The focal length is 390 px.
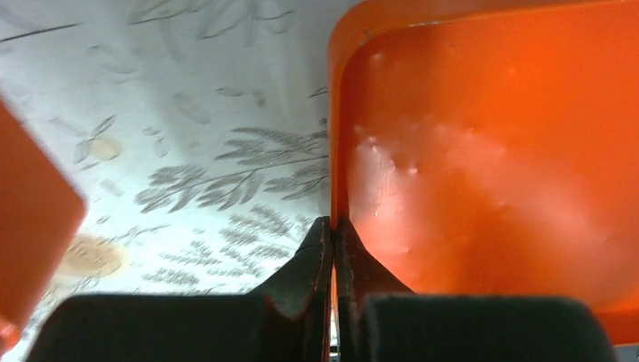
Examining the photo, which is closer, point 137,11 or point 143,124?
point 137,11

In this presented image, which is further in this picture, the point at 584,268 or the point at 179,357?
the point at 584,268

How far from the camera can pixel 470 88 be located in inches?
4.62

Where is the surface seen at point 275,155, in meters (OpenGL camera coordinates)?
(-0.015, 0.009, -0.137)

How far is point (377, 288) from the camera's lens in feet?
0.27

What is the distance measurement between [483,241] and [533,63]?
0.265ft

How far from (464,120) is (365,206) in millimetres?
48

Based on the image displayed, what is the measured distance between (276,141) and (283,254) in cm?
6.3

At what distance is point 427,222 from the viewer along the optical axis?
155 millimetres

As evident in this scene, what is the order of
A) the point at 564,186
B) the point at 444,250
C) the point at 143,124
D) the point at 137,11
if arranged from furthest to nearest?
the point at 444,250
the point at 564,186
the point at 143,124
the point at 137,11

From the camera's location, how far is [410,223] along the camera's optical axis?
6.10 inches

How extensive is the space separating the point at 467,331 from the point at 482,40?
99mm

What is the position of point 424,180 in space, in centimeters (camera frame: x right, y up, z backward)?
(3.9, 0.0, -14.1)

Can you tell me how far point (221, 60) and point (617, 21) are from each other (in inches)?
4.46

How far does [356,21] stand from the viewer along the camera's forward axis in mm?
100

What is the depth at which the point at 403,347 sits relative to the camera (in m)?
0.03

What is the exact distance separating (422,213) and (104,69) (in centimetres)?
11.8

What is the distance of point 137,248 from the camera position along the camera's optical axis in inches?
6.57

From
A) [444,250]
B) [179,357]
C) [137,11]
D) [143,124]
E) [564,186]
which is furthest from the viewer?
[444,250]

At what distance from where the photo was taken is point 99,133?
127 millimetres

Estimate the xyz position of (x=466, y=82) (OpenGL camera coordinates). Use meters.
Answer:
(0.045, 0.030, -0.116)

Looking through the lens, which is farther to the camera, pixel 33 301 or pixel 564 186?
pixel 564 186

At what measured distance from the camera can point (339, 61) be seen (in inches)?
3.96
